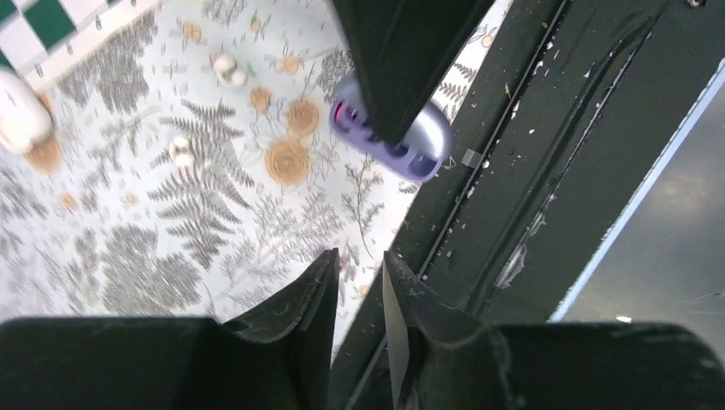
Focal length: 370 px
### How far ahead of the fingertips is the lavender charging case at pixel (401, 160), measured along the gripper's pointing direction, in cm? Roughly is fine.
6 cm

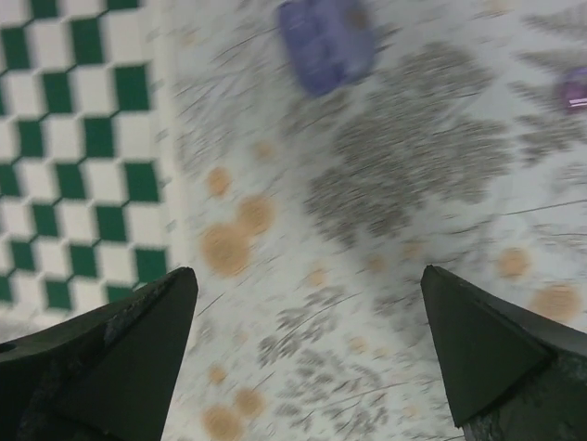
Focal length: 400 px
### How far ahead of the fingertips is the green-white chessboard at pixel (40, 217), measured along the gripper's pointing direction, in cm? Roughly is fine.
16 cm

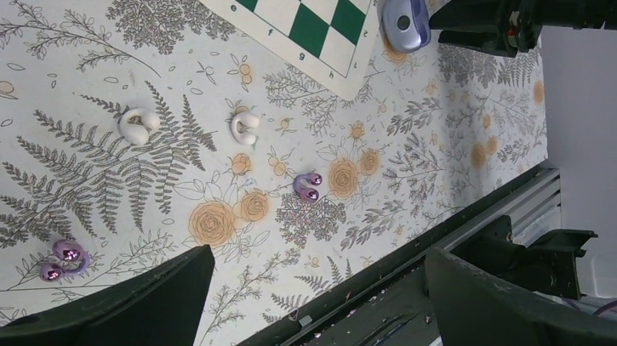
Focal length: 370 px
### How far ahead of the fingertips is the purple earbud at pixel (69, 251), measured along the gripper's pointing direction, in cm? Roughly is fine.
5 cm

